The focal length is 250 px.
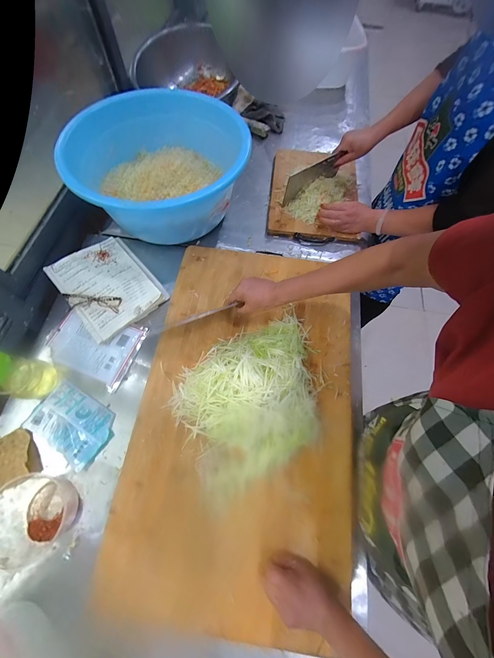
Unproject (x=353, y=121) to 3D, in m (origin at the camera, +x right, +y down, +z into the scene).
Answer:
(0.432, -0.841, 1.029)

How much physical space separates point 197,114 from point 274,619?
45.88 inches

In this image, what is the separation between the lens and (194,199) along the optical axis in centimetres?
55.7

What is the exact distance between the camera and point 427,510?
22.0 centimetres

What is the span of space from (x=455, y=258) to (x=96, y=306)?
27.52 inches

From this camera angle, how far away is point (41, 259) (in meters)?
0.644

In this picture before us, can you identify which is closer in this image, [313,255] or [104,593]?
[104,593]

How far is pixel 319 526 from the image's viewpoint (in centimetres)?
48.4

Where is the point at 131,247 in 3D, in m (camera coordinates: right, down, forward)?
(-0.334, -0.235, 0.735)

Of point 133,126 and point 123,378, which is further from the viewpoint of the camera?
point 133,126

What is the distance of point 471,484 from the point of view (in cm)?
19.2

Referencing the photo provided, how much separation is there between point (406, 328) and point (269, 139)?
111.0cm

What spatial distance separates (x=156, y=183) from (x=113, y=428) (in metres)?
0.619

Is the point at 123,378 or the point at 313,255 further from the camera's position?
the point at 313,255

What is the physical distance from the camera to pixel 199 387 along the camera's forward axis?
544 mm

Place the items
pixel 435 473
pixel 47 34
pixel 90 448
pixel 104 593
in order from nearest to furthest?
pixel 435 473
pixel 104 593
pixel 90 448
pixel 47 34

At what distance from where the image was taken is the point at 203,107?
71.0cm

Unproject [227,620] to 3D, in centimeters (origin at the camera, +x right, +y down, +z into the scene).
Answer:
(-3.4, 50.0, 43.6)

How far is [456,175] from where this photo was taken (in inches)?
21.24

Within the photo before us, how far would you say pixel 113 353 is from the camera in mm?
616

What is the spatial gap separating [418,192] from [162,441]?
84.5cm

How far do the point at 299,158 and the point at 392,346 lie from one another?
107.0cm

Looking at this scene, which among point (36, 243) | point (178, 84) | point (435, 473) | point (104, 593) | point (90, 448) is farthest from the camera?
point (178, 84)
